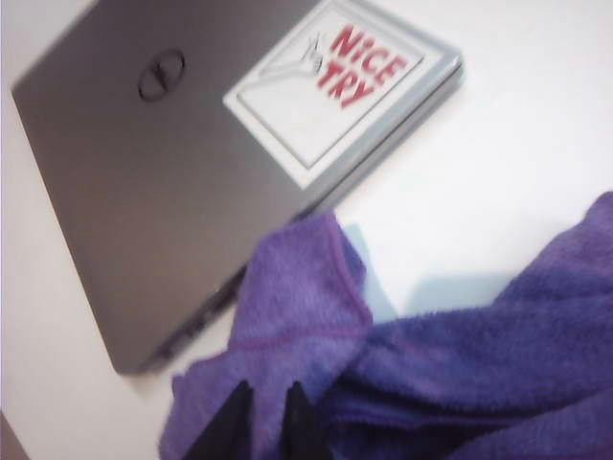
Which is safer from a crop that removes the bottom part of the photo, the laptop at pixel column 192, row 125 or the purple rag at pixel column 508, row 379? The laptop.
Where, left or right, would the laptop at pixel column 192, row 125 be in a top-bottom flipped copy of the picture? Left.
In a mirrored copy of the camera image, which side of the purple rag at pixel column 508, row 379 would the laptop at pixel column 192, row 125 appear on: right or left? Right.
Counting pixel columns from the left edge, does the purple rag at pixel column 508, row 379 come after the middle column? Yes.
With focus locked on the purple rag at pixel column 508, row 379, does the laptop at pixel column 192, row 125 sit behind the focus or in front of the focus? Behind the focus.
